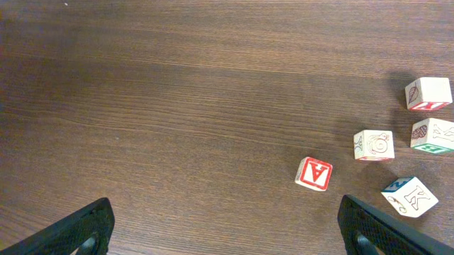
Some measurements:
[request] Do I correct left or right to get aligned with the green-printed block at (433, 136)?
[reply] right
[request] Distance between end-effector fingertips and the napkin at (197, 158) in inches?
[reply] napkin not visible
